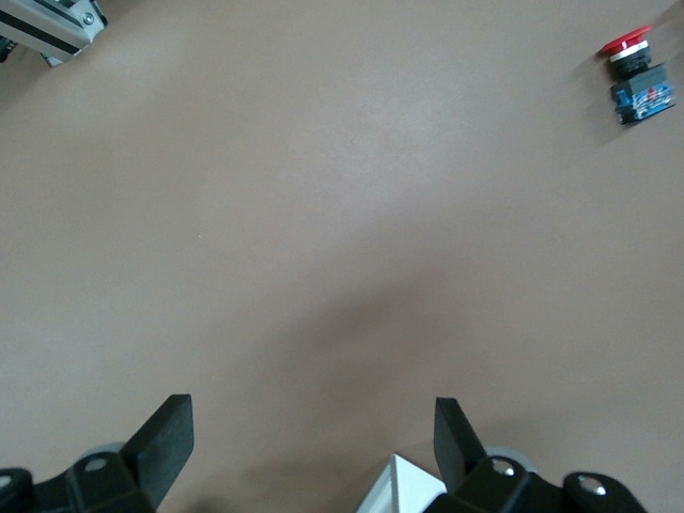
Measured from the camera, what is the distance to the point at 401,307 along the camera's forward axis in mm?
452

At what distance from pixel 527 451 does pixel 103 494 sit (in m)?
0.483

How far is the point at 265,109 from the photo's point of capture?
1.413ft

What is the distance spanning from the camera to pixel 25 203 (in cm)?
46.6

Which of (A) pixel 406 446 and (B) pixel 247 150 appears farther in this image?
(A) pixel 406 446

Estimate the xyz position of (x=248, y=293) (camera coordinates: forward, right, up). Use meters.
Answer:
(0.462, -0.108, -0.039)

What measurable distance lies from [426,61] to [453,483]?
0.395m

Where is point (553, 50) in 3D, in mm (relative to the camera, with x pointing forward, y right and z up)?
(401, 204, 203)

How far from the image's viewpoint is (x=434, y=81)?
0.414 m

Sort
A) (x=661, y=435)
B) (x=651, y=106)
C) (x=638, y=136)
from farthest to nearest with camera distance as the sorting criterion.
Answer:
(x=661, y=435) > (x=638, y=136) > (x=651, y=106)

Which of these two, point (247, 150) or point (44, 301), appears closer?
point (247, 150)

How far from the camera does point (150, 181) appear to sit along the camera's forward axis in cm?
45.1

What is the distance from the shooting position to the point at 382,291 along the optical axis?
451 millimetres

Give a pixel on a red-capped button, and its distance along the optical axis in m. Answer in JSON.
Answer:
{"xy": [636, 80], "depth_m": 0.374}

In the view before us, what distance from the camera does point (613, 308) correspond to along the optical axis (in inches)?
17.09

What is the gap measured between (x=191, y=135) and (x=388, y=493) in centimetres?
43.9

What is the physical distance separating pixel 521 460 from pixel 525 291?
197 millimetres

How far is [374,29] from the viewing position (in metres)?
0.411
